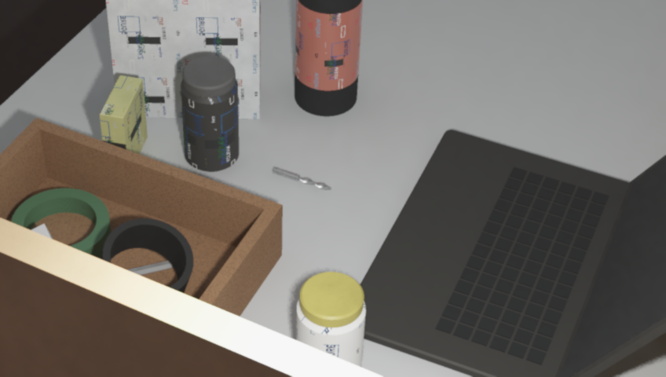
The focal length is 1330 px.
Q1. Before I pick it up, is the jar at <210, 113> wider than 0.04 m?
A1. yes

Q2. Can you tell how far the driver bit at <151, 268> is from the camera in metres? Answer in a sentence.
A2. Its depth is about 1.39 m.

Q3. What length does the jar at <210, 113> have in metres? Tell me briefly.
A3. About 0.13 m, I think.

